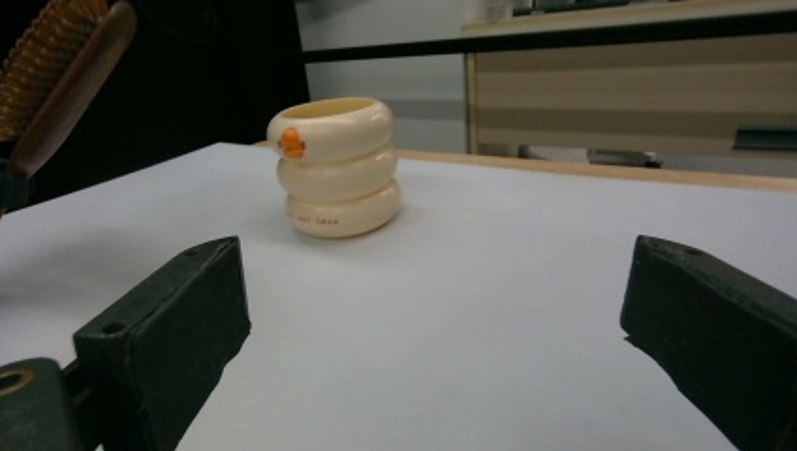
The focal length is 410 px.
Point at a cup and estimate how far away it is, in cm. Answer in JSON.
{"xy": [335, 168], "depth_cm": 31.3}
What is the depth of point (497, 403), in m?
0.187
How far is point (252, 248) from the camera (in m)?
0.347
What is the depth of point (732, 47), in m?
1.077
